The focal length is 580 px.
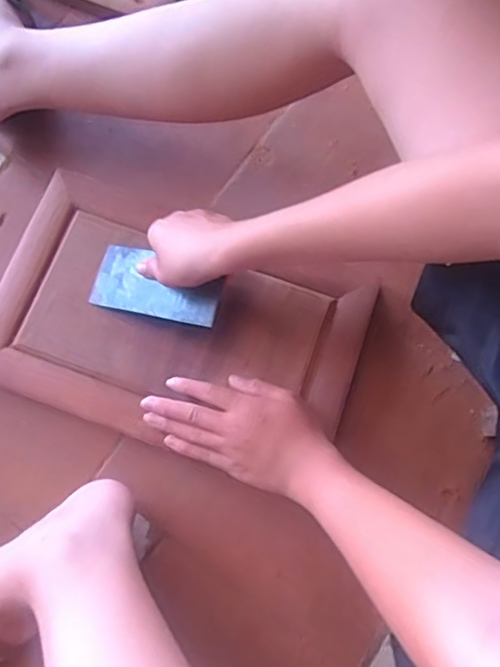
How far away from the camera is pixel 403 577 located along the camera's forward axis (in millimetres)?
342

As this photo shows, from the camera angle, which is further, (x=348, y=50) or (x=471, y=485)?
(x=471, y=485)

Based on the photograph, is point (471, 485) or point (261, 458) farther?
point (471, 485)

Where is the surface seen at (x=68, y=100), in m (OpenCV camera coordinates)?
(-0.180, -0.231, 0.552)

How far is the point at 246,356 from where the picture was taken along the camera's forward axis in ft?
1.886

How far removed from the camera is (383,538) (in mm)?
375

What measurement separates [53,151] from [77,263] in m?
0.151

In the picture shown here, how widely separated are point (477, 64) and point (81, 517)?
472mm

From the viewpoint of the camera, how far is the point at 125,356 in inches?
22.67

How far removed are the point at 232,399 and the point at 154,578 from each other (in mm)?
183

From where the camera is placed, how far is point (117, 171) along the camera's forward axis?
24.75 inches

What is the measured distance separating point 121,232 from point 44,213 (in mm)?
86

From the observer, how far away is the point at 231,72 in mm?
501

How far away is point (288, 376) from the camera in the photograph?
0.566 metres

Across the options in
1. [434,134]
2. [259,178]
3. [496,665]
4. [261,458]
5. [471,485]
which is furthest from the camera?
[259,178]

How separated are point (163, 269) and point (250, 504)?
0.798 ft

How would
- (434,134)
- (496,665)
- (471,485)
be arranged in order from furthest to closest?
(471,485)
(434,134)
(496,665)

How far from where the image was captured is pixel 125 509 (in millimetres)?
507

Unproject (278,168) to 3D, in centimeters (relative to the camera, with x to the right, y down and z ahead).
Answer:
(3.3, -19.0, 65.1)

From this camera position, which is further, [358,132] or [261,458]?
[358,132]

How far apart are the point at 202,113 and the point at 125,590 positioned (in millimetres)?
410

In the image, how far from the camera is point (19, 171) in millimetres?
645

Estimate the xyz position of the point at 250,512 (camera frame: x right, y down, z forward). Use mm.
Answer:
(1, 170, 574)
